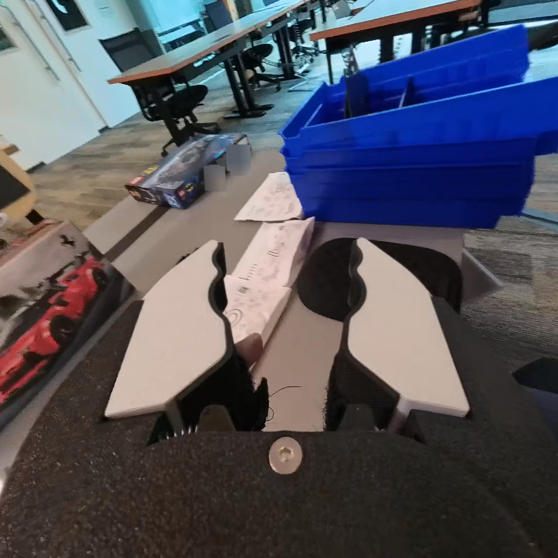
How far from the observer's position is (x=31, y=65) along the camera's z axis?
3491 millimetres

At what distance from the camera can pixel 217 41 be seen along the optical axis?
2.23m

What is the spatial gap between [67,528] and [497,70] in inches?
22.59

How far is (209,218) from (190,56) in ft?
7.11

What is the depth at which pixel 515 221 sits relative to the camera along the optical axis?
120.4cm

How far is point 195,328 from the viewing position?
8.3cm

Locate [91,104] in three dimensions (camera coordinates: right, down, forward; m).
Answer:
(-2.813, -2.645, 4.144)

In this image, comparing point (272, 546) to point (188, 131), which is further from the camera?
point (188, 131)

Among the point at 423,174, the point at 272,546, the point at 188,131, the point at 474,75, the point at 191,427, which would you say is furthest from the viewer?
the point at 188,131

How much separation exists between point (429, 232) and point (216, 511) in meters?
0.41

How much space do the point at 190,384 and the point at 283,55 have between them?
179.37 inches

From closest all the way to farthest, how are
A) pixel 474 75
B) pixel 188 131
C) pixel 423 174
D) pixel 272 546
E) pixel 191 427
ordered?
pixel 272 546, pixel 191 427, pixel 423 174, pixel 474 75, pixel 188 131

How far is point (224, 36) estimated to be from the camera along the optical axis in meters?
2.35

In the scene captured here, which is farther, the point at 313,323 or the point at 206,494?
the point at 313,323

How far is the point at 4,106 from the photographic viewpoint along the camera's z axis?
11.112ft

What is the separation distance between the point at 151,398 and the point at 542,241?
5.023 feet

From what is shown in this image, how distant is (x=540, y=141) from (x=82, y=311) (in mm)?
574

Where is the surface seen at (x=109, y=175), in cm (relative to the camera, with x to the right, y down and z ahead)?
(-178.4, -110.3, 296.2)

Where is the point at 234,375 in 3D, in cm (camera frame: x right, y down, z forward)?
(-1.2, 2.6, 8.1)

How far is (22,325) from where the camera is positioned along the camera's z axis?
13.69 inches

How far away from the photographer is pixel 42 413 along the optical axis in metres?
0.07

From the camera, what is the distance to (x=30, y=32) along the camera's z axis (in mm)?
3414

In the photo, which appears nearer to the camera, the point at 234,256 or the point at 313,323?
the point at 313,323
